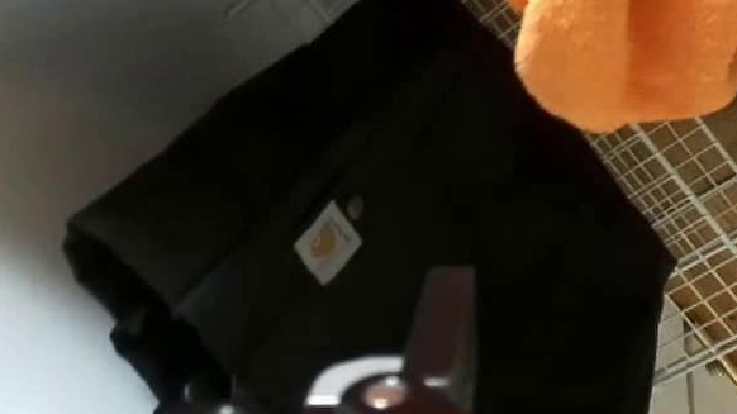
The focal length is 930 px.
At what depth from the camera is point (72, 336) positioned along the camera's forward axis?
0.590 m

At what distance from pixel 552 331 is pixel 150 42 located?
386mm

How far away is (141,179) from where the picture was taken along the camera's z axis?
56.1cm

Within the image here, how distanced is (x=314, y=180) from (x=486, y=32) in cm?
23.6

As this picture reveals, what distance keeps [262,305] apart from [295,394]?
60 mm

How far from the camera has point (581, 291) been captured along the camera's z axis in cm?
73.1

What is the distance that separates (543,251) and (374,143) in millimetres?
183

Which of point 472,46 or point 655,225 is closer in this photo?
point 472,46

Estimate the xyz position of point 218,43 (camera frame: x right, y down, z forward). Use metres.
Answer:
(-0.124, -0.140, 0.831)

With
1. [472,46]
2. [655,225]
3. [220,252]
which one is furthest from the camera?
[655,225]

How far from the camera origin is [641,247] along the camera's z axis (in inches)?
30.57

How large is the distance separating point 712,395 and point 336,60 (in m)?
0.819

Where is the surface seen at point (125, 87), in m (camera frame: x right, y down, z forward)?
(-0.173, -0.088, 0.725)

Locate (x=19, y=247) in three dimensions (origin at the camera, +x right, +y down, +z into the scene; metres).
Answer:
(-0.201, 0.024, 0.596)

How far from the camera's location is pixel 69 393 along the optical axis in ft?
1.868

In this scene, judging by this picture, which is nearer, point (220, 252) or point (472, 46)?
point (220, 252)

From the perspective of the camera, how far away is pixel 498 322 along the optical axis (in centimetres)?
68.5

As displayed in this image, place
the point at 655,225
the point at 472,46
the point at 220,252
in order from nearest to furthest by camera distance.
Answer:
the point at 220,252 < the point at 472,46 < the point at 655,225

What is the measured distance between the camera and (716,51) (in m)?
0.280

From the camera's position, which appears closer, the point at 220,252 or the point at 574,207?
the point at 220,252

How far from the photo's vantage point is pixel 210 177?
57.4 cm

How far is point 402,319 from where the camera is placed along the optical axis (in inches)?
25.26

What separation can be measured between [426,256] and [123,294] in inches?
8.00
